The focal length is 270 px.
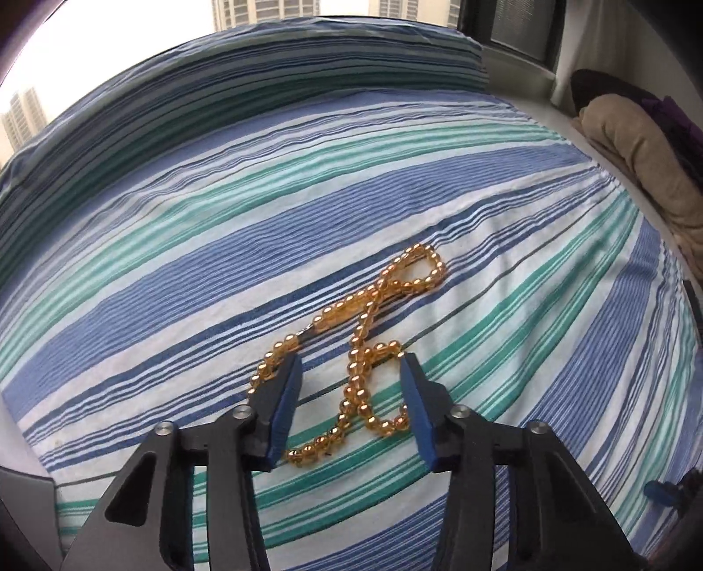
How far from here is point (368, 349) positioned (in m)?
0.127

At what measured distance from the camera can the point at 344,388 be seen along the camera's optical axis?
0.383 ft

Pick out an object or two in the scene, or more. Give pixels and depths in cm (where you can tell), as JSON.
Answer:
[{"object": "striped bedspread", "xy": [175, 272], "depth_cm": 15.2}, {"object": "gold bead necklace", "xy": [364, 351]}, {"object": "beige folded blanket", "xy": [636, 149]}, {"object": "white box", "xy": [26, 504]}]

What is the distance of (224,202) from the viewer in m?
0.186

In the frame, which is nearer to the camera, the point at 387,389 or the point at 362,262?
the point at 387,389

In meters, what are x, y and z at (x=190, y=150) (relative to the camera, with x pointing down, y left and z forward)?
(-0.158, 0.180, 0.238)

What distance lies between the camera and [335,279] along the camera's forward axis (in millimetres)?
151

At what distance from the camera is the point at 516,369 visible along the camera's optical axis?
121 millimetres

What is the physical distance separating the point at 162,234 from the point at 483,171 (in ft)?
0.933

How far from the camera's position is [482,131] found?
0.894 feet

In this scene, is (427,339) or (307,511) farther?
(427,339)

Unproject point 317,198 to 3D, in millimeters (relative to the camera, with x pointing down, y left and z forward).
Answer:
(-66, 23, 187)

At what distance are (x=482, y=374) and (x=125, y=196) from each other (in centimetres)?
34.7

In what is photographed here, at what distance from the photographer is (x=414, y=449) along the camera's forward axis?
105 mm

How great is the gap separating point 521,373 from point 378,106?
1.074ft

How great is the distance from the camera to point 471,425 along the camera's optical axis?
6.9 cm

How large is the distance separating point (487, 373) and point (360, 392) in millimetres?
67

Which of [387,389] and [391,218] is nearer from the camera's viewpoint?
[387,389]
